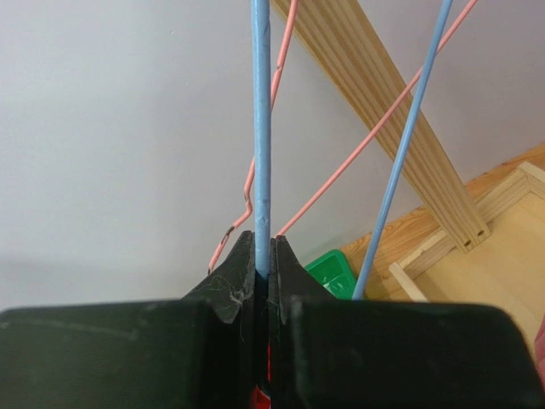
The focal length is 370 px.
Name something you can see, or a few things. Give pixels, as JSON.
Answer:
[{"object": "pink hanger", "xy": [337, 172]}]

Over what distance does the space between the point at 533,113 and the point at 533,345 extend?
1.001 feet

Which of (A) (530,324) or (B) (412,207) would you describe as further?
(B) (412,207)

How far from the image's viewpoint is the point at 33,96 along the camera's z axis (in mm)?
392

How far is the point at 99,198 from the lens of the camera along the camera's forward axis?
0.509 meters

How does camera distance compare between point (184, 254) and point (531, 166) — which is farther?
point (184, 254)

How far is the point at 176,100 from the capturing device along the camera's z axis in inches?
16.48

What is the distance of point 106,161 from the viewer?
46.6 centimetres

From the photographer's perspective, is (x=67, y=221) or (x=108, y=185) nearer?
(x=108, y=185)

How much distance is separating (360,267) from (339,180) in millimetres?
171

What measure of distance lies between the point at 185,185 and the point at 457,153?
0.401 m

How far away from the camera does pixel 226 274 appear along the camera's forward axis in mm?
101

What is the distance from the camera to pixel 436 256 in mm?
540

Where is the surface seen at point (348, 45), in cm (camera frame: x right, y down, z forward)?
(5.7, -11.9, 27.5)

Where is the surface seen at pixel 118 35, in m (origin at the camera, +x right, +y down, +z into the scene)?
(-0.153, -0.168, 0.359)

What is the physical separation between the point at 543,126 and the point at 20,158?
70.7 cm

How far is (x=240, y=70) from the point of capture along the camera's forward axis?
1.323 ft

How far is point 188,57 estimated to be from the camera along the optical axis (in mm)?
384
